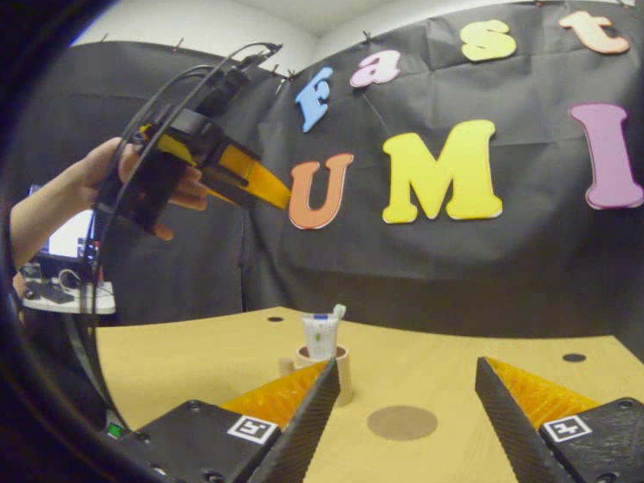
Let me know whether the spot at pixel column 248, row 289 is farther from the camera than 100 inches. Yes or no?
=> no
Where along the depth axis is the spot at pixel column 260, row 234, counting from the camera? Tell me briefly.
=> Roughly 48.6 inches.
Say whether the spot at pixel column 322, row 79 is located less than 100 inches from the camera that shot this. Yes or no?
=> yes
Tell me the distance between the spot at pixel column 345, row 291 and the spot at pixel column 260, row 234. Tell me briefly.
=> Around 22.2 inches, point to point.
What's farther from the viewpoint: the spot at pixel column 552, row 368 or the spot at pixel column 345, row 291? Answer in a sentence.
=> The spot at pixel column 345, row 291 is further.
the depth at the spot at pixel column 515, row 109? Answer in a sentence.
=> That's 20.0 inches.
